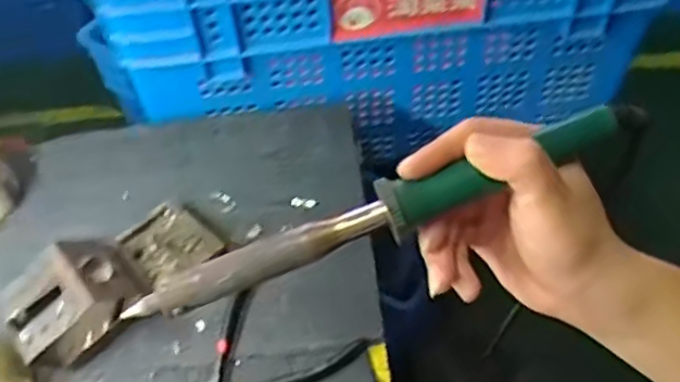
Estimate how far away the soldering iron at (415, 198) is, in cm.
35.0
